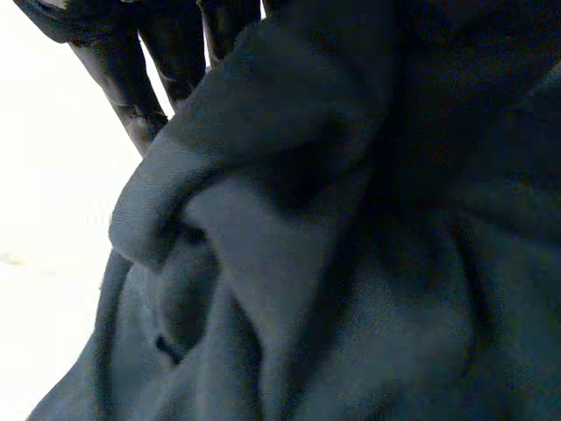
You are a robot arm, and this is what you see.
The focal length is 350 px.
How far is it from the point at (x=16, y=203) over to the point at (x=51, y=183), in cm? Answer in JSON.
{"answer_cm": 4.9}

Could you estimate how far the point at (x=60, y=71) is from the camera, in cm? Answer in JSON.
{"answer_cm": 38.5}

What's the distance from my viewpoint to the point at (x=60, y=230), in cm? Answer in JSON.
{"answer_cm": 39.8}

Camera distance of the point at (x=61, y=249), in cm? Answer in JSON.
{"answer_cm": 39.9}

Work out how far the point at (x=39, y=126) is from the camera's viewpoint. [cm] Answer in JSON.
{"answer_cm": 39.2}

